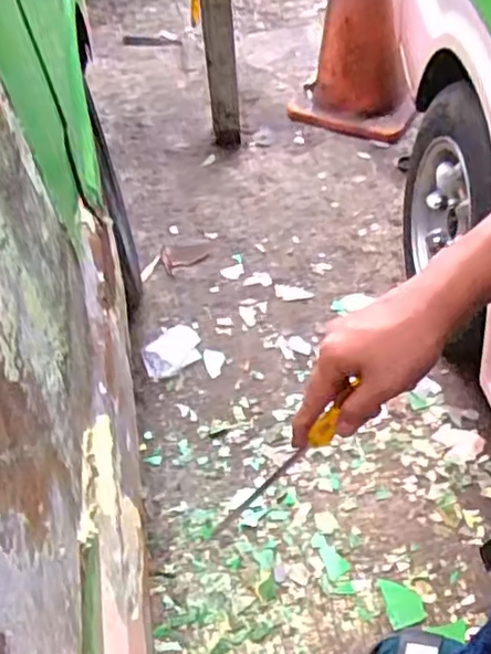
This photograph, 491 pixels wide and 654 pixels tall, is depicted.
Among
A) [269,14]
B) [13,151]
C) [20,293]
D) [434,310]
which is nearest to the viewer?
[434,310]

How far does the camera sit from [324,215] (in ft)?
5.978

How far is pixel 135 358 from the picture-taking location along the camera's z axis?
1.533 metres

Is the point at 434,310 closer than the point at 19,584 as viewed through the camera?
No

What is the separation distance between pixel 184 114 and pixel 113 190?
470 mm

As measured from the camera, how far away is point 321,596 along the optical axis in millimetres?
1187

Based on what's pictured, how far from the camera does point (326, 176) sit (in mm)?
1918

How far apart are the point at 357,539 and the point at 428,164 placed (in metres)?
0.806

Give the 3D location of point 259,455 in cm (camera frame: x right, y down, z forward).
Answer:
(3.0, 26.9, 136.9)

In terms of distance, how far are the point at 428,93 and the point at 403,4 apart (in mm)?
305

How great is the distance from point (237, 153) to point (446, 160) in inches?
27.56

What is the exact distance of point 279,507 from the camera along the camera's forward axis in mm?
1300

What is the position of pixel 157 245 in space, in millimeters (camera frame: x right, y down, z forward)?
(-212, -184, 1779)

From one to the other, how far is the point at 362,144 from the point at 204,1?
538 mm

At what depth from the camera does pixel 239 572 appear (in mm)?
1222

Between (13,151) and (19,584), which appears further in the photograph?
(13,151)

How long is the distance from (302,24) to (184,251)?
3.577 feet

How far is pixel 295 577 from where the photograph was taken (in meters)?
1.208

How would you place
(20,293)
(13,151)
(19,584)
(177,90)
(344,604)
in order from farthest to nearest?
(177,90) > (344,604) > (13,151) > (20,293) > (19,584)

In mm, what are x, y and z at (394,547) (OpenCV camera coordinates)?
(287, 424, 1235)

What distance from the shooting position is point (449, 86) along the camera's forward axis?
1357 mm

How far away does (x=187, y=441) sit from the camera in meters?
1.407
